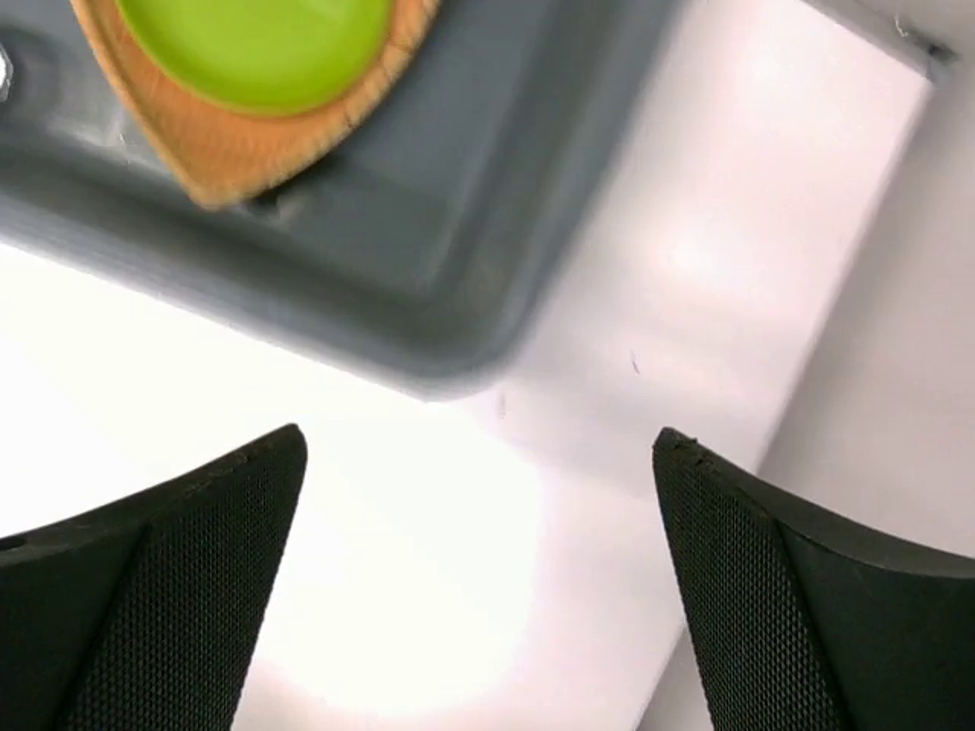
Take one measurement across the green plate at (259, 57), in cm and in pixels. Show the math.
Real span ≈ 12.3 cm
Edge pixels: (153, 57), (374, 57)
Span in pixels = 374 − 153 = 221 px
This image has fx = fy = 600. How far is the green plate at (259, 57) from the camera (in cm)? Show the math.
Distance = focal length × real span / span in pixels = 600 × 12.3 / 221 = 33.4 cm
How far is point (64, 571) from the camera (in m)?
0.07
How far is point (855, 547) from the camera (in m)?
0.07
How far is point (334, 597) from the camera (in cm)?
45.7
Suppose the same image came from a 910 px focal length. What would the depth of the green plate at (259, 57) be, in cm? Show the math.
Distance = focal length × real span / span in pixels = 910 × 12.3 / 221 = 50.6 cm
